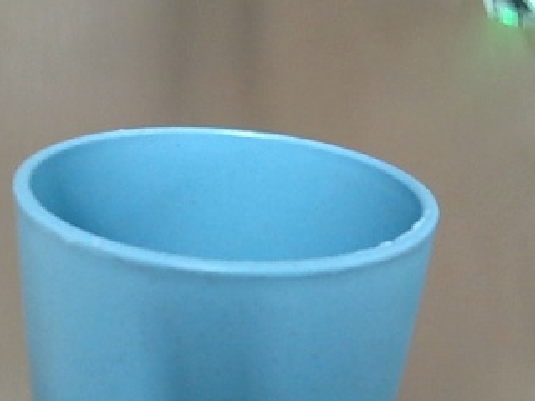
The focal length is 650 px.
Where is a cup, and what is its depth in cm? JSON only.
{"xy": [223, 341], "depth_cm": 9.1}
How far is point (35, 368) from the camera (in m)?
0.110
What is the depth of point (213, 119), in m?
0.704
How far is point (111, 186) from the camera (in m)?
0.138
